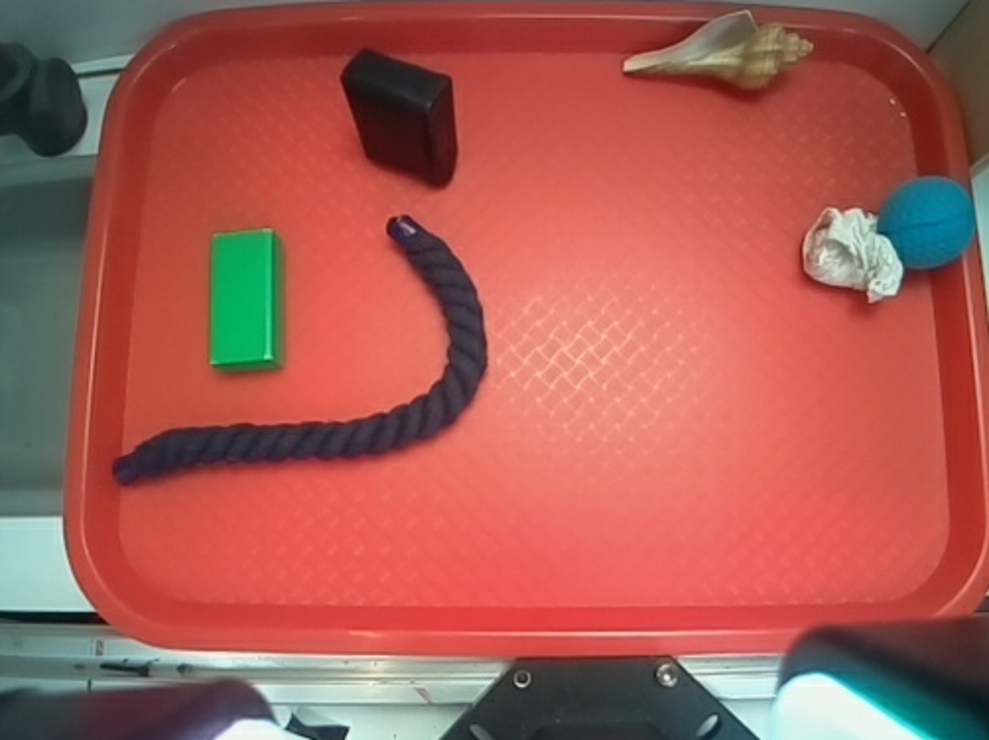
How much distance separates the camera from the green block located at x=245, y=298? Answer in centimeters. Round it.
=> 28 cm
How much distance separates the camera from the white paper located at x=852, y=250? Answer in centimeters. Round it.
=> 28 cm
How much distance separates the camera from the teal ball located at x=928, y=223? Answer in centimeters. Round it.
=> 27 cm
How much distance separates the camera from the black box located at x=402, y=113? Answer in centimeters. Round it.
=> 26 cm
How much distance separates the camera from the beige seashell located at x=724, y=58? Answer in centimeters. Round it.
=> 30 cm
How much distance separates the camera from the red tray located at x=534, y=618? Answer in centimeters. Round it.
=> 27 cm
